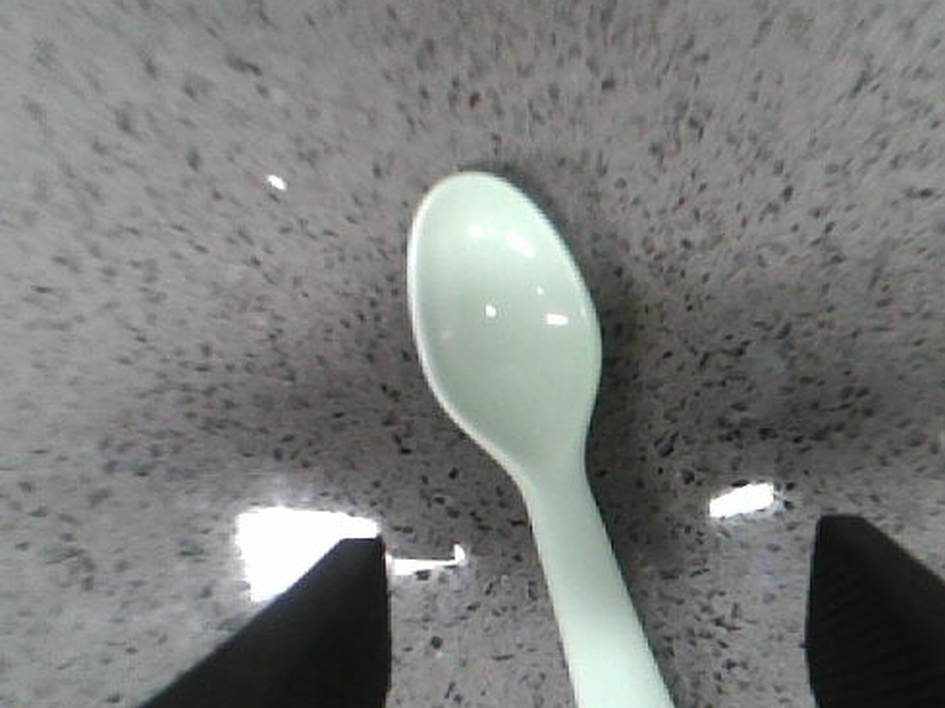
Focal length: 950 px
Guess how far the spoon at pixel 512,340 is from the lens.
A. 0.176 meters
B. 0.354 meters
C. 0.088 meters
A. 0.176 meters
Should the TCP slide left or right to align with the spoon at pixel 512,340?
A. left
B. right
A. left
